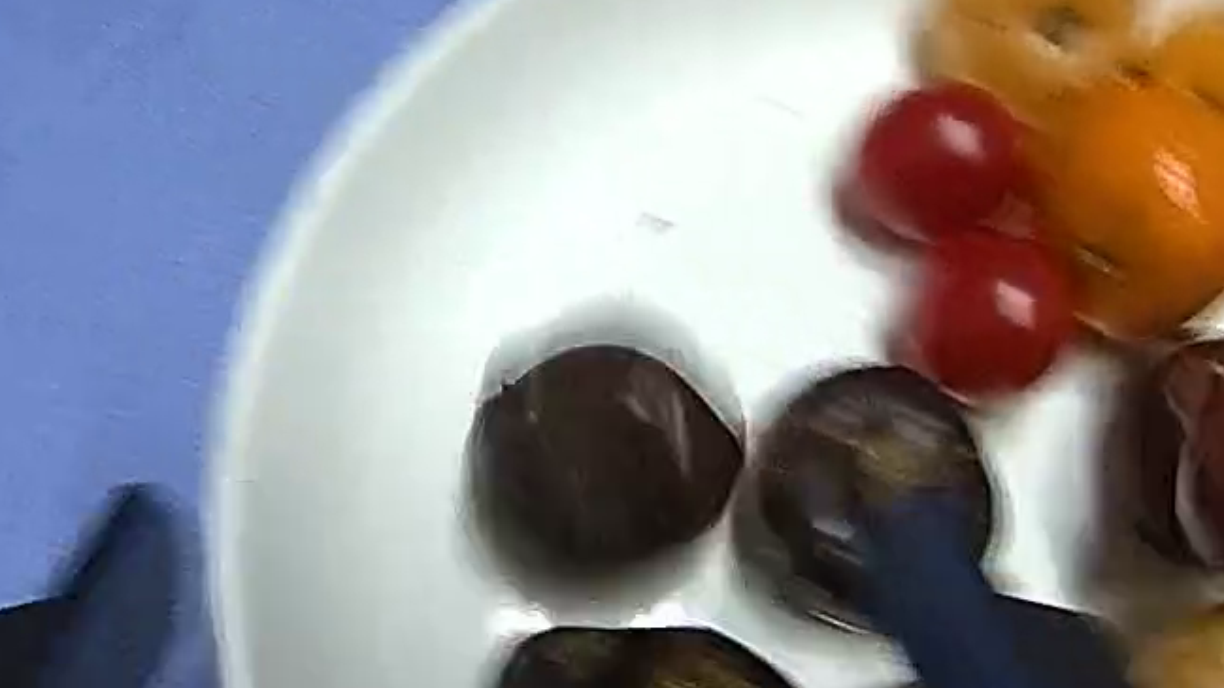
### If you stood facing the lens, would the dark fruit at column 598, row 458 be on your right compared to the red fruit at column 985, row 323?
yes

### In a Cartesian frame with y pointing up over the image, would subtracting the y of the dark fruit at column 598, row 458 from the y of the red fruit at column 985, row 323 give a positive or negative number?
positive

### After the red fruit at column 985, row 323 and the dark fruit at column 598, row 458 trade places, the red fruit at column 985, row 323 ends up on which side of where it started in the image, left or right?
left

